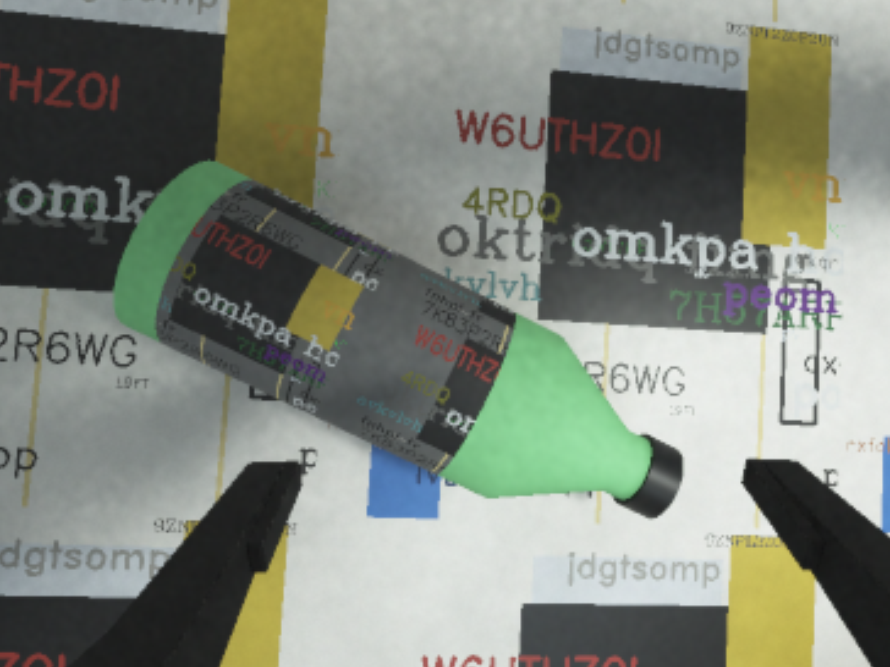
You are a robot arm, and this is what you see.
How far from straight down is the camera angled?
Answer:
Around 4 deg
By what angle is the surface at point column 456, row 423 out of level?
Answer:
Around 19 deg
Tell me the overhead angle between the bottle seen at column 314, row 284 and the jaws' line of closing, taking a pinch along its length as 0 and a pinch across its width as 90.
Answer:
Around 27 deg
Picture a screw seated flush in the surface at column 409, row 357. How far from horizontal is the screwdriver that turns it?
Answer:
Around 87 deg
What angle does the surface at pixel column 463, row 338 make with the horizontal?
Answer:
Around 27 deg
